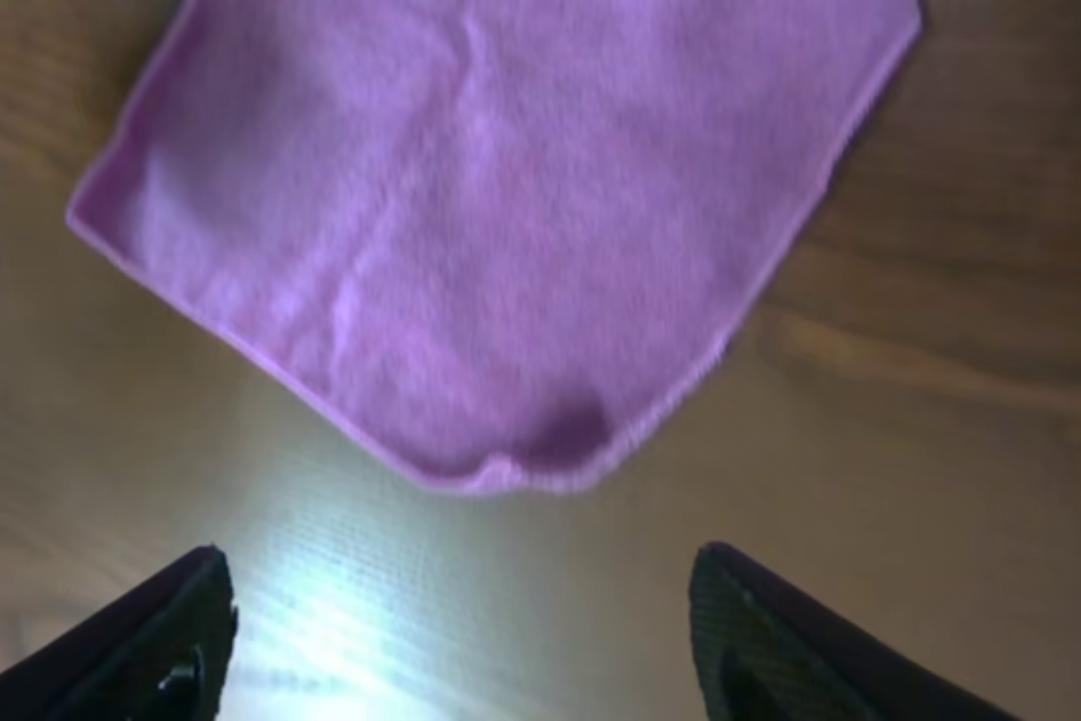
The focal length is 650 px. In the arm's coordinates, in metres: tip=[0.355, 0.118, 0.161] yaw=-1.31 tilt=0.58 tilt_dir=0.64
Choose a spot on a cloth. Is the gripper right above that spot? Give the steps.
Cloth: at (465, 197)
Going straight down, the gripper lands at: (554, 489)
Offset right in the image ≈ -0.035 m
Offset up in the image ≈ 0.121 m
Image right, in the arm's axes = (cos(yaw), sin(yaw)) = (cos(-1.31), sin(-1.31)) = (0.258, -0.966)
Image up, in the arm's axes = (-sin(yaw), cos(yaw)) = (0.966, 0.258)
Move = offset right · image right + offset up · image up = -0.035 · (0.258, -0.966) + 0.121 · (0.966, 0.258) = (0.108, 0.065) m
New position = tip + move = (0.355, 0.118) + (0.108, 0.065) = (0.463, 0.183) m
Length of the move = √(0.108² + 0.065²) = 0.126 m
Lined up (within 0.02 m)? 0.126 ≥ 0.02, so no
